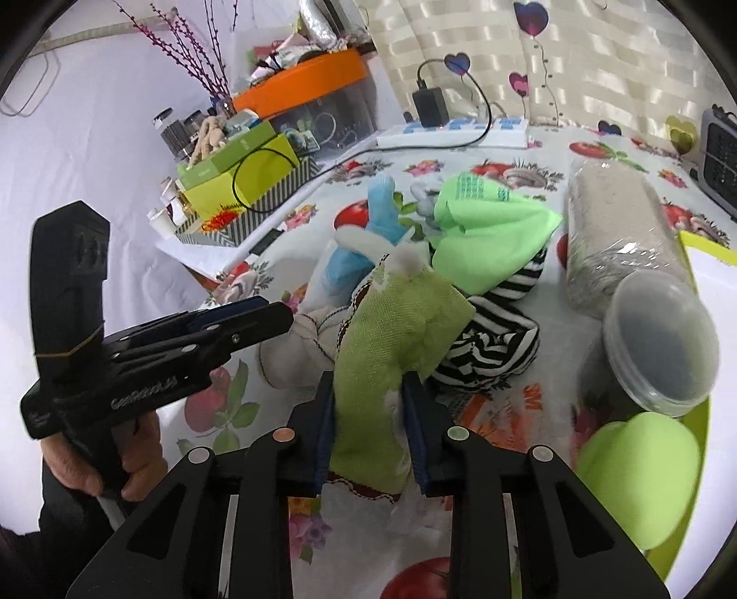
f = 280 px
- Is the spot at (440, 490) further back in the scene than the spot at (325, 105)?
- No.
- Which has the lower depth value, the spot at (553, 341) or the spot at (258, 146)?
- Pretty sure it's the spot at (553, 341).
- need distance the spot at (380, 344) to the spot at (325, 105)
Answer in cm.
- roughly 55.4 cm
